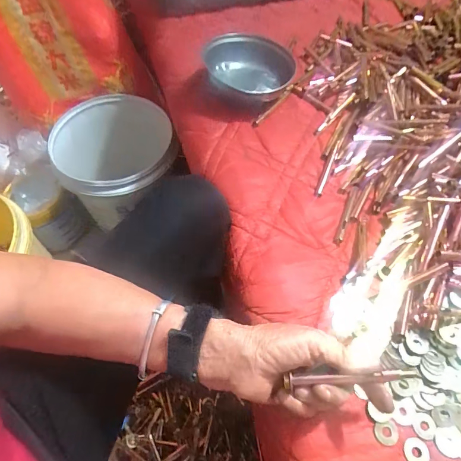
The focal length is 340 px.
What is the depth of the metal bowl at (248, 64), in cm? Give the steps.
Opposite edges: (204, 65), (296, 65)
Real size ≈ 14.5 cm
Apparent size = 296 - 204 = 92 px
Depth = focal length * real size / apparent size = 340 * 14.5 / 92 = 53.6 cm
